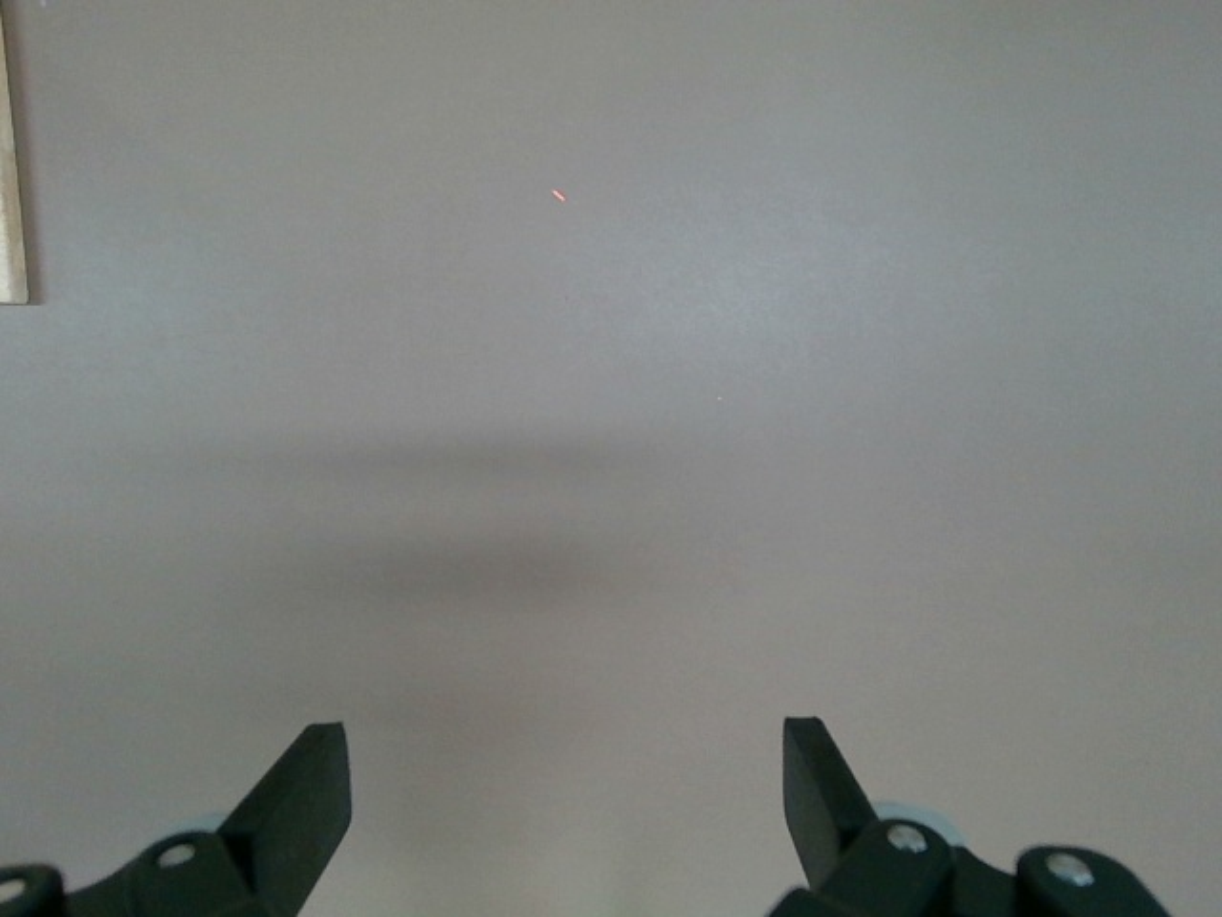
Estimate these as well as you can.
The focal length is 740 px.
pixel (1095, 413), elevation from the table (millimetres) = 0
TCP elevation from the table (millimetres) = 417
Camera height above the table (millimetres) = 570
